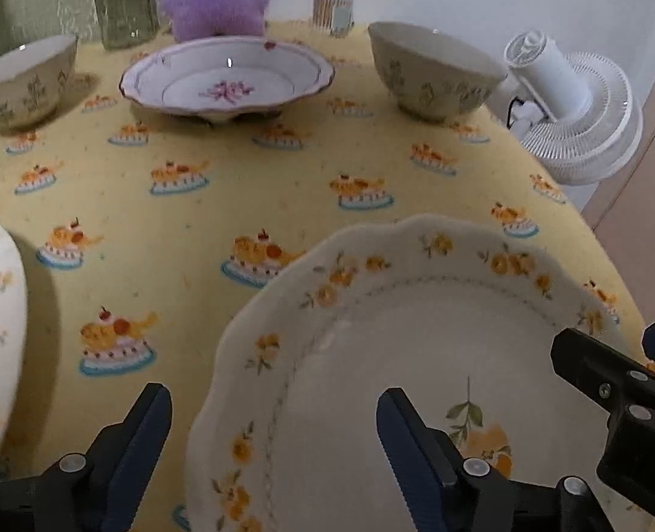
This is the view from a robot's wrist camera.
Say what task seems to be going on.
Possibly handling or arranging dishes
Find the real distance, not the image one, between the large scalloped plate located at (345, 435) and the yellow tablecloth located at (178, 208).
around 154 mm
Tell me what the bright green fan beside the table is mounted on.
The fan beside the table is white, not bright green, and its mount isn't clearly visible.
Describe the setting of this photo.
Dishes are set out on a table covered with a patterned cloth, seen from behind gripper jaws.
